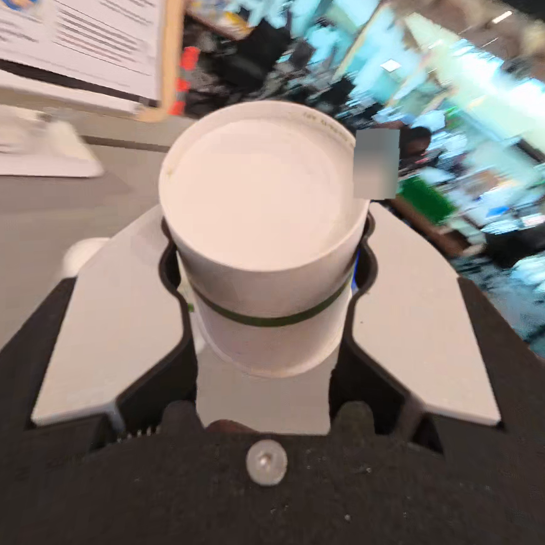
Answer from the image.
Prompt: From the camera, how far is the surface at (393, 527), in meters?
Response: 0.048 m from the camera.

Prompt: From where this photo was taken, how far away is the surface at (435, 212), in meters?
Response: About 1.677 m.

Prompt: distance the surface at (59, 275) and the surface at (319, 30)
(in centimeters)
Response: About 554.9 cm apart.

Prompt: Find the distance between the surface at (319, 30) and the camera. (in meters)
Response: Looks like 4.480 m.

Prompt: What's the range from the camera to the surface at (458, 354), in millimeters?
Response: That's 72 mm.

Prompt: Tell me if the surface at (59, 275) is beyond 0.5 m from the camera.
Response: no

